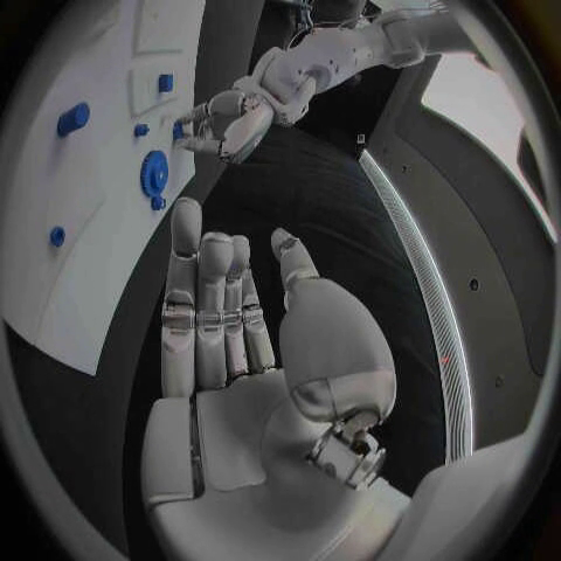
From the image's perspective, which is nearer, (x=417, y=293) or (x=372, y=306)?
(x=372, y=306)

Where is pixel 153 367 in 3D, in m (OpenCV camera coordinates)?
(-0.543, 0.312, 0.528)

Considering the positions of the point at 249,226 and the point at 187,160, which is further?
the point at 249,226

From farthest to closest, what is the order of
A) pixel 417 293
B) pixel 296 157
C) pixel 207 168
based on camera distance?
1. pixel 296 157
2. pixel 417 293
3. pixel 207 168

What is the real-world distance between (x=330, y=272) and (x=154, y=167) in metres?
1.012

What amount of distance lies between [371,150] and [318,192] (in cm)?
223.6

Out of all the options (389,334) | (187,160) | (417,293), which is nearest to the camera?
(187,160)

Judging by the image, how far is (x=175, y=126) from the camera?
19.3 cm

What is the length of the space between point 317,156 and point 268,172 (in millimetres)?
1292

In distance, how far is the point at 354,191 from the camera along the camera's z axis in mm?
1938

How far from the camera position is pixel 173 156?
224mm

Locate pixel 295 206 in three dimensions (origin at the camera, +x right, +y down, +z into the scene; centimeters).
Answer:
(16.1, -50.8, 130.6)

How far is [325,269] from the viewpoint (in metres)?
1.026

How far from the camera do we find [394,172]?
186.8cm

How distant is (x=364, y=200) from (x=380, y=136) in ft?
5.167

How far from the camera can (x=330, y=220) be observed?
52.91 inches

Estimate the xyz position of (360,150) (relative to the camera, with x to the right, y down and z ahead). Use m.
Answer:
(1.777, -2.190, 2.628)

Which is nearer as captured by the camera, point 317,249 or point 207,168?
point 207,168

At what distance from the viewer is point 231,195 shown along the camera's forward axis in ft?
3.914

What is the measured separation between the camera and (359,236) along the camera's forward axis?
1355mm

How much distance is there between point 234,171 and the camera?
1.393 meters

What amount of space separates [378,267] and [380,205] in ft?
4.573

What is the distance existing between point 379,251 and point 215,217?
1475 mm
